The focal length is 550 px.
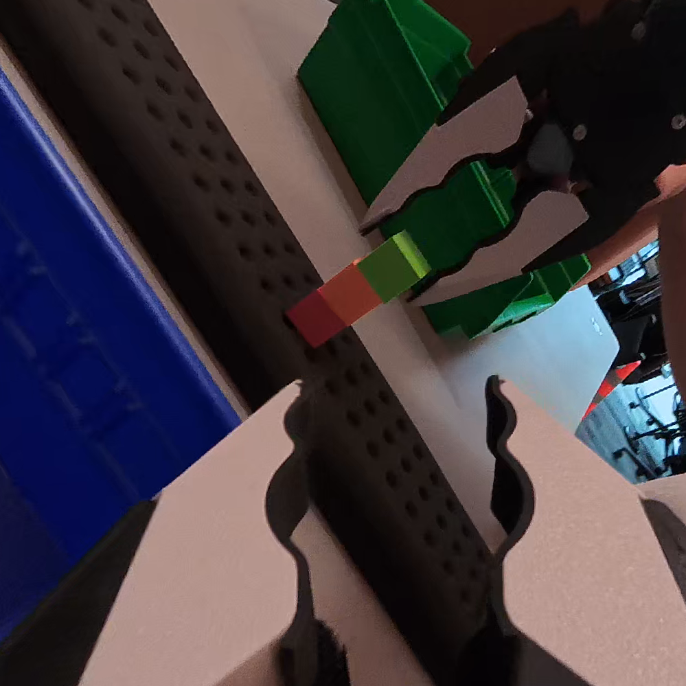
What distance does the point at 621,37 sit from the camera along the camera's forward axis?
248mm

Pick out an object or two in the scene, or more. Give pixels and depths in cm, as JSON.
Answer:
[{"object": "green plastic tray", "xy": [384, 82], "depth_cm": 48.6}, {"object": "red cube", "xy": [312, 318], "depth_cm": 31.6}, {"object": "green cube", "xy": [399, 266], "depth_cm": 28.8}, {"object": "orange cube", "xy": [353, 292], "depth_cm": 30.1}, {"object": "black studded strip", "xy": [205, 174], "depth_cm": 33.9}]

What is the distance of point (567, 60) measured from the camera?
0.257 metres

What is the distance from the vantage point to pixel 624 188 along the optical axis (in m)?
0.263

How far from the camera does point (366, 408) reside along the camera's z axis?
342 millimetres

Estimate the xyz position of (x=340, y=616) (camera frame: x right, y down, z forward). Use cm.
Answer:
(0.0, 14.6, 27.1)

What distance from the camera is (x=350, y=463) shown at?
296mm

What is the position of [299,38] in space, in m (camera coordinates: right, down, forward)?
(-0.033, -0.274, 0.588)

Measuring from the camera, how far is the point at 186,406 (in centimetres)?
16.6

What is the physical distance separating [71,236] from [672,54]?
18.8 cm

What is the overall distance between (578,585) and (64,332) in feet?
0.531

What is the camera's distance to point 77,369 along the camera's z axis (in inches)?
7.11

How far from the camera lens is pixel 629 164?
0.259 metres
